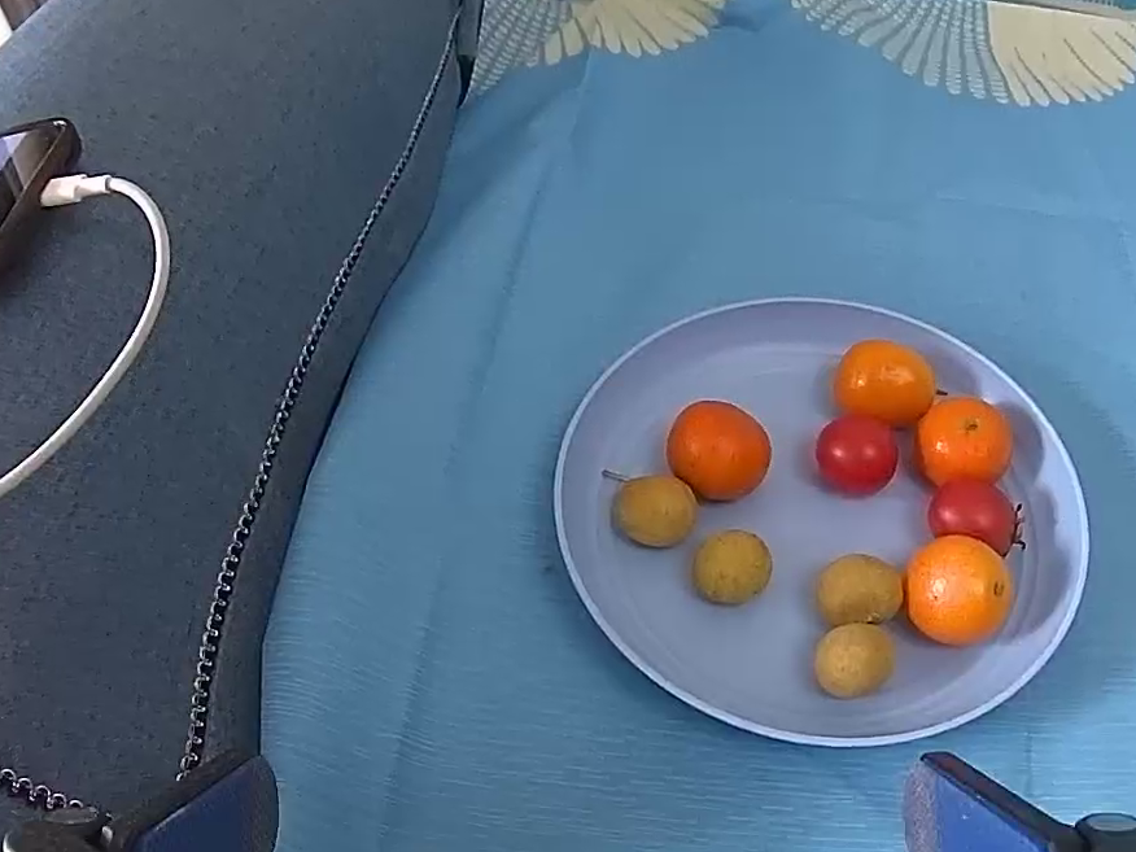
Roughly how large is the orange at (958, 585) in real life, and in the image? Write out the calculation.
Actual span: about 3.6 cm
Edge pixels: (958, 536), (958, 645)
Span in the image = 645 - 536 = 109 px
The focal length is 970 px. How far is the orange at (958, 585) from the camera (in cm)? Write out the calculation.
Depth = focal length * actual span / span in the image = 970 * 3.6 / 109 = 32.0 cm
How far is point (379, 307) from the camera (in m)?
0.423
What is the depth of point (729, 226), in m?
0.444
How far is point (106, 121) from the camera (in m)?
0.290
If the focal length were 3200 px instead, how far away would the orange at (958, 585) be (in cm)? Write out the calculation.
Depth = focal length * actual span / span in the image = 3200 * 3.6 / 109 = 105.7 cm
